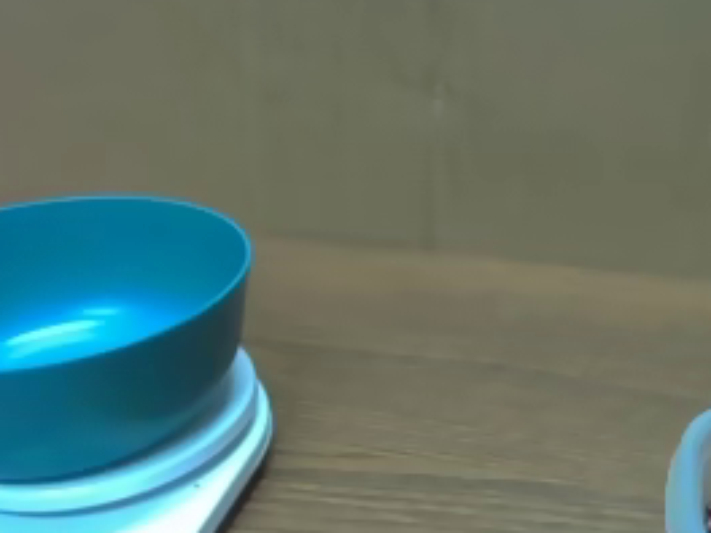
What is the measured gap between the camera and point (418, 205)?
2.100 ft

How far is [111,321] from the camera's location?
1.510ft

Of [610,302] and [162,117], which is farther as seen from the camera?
[162,117]

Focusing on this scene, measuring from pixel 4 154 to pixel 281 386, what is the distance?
1.285ft

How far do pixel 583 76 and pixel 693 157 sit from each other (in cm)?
9.1

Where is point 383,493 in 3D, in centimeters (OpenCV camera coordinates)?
(1.4, 10.3, 39.8)

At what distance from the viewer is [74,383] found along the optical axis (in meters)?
0.324

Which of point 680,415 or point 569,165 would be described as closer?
point 680,415

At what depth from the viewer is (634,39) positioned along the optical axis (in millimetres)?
540

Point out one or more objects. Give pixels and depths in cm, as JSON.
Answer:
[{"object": "brown wall", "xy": [709, 17], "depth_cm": 51.9}, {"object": "bowl", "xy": [36, 337], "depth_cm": 45.2}]

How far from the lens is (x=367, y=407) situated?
46.4 cm

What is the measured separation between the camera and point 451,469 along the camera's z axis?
41.1cm

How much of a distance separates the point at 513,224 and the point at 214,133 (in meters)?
0.234

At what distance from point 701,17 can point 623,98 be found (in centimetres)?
7.0

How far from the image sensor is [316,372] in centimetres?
49.9

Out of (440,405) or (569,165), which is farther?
(569,165)

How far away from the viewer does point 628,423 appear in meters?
0.436

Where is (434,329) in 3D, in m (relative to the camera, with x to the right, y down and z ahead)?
(0.050, 0.039, 0.539)
